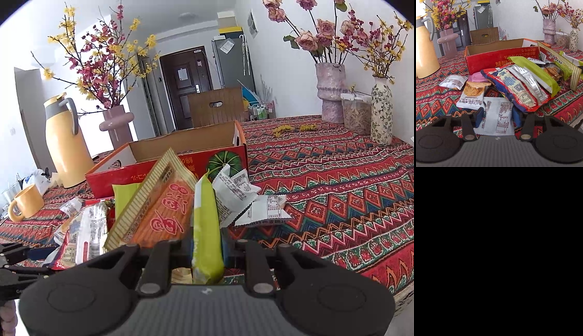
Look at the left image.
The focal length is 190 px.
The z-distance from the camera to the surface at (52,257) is 18.6 cm.
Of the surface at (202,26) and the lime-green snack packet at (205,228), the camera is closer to the lime-green snack packet at (205,228).
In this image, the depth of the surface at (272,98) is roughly 192.3 cm.
